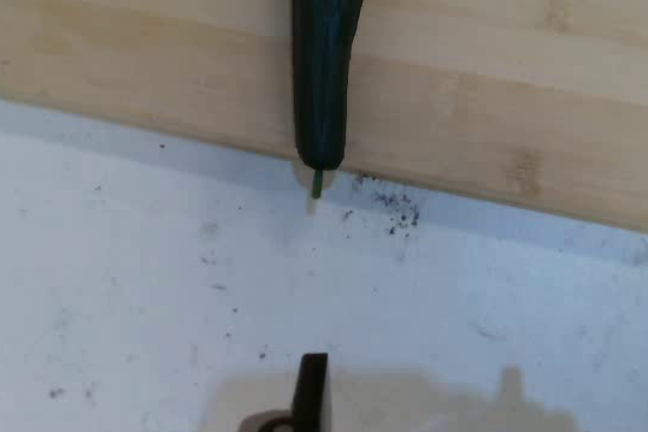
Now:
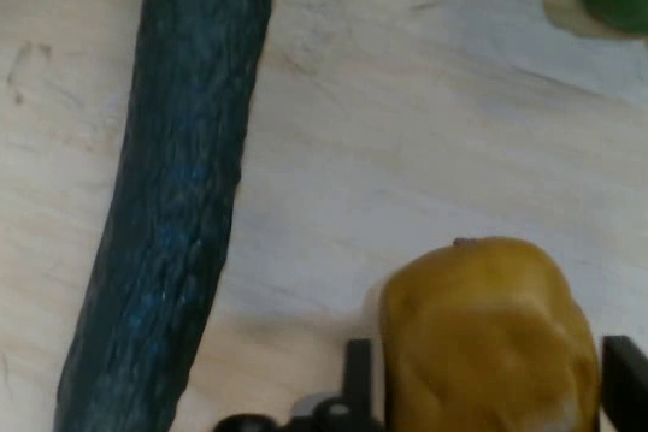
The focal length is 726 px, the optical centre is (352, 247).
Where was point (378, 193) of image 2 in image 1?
out of view
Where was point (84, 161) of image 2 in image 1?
out of view
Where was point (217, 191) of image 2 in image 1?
out of view
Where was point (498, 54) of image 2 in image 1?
out of view
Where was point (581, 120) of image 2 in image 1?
out of view
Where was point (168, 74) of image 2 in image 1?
out of view
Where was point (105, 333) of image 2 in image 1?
out of view
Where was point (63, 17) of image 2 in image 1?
out of view
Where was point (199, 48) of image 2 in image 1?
out of view
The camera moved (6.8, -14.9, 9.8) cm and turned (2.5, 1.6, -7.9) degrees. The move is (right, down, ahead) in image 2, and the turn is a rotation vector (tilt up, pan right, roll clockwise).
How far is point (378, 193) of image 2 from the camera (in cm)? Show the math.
In image 1: out of view, so can't triangulate
Depth ≈ 23.2 cm
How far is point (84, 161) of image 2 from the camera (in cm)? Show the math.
In image 1: out of view, so can't triangulate
Depth ≈ 24.0 cm
